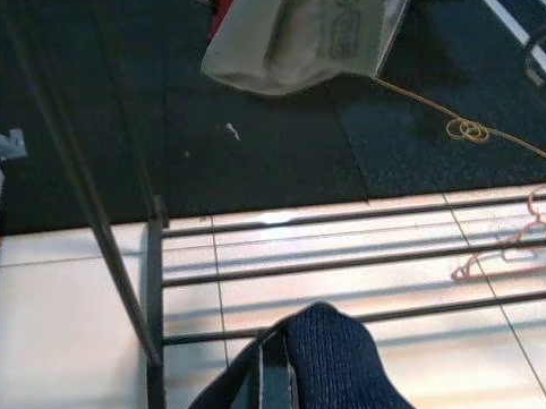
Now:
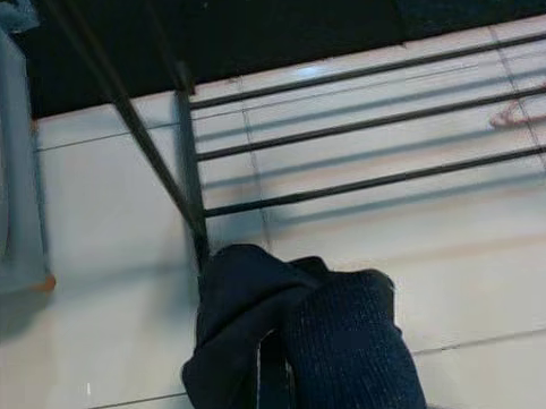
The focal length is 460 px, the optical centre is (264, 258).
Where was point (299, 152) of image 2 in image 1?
[266, 289]
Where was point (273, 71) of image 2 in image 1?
[245, 213]
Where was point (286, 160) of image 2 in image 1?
[252, 295]
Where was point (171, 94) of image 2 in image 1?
[144, 225]
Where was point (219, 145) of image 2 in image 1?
[187, 273]
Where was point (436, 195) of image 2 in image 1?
[403, 340]
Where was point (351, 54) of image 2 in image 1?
[319, 205]
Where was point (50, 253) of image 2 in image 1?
out of view
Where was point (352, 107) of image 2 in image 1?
[320, 250]
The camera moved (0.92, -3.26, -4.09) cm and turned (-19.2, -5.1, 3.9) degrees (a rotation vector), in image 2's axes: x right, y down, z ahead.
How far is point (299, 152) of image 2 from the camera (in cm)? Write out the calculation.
In image 1: (266, 289)
Lens distortion: small
Without the rotation = (266, 289) rotated by (19.2, 5.1, -3.9) degrees = (305, 130)
Shift in y = 130 - 152 = -22 px
Pixels from centre = 130 - 258 = -128 px
Depth = (focal length × move down - pixels from centre × move ahead) / shift = (460 × (-3.26) - (-128) × (-4.09)) / (-22) = (-1499.6 - 523.52) / (-22) = -2023.12 / (-22) = 92.0 cm
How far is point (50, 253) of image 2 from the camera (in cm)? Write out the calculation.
In image 1: out of view, so can't triangulate
Depth by eye ≈ 94.2 cm
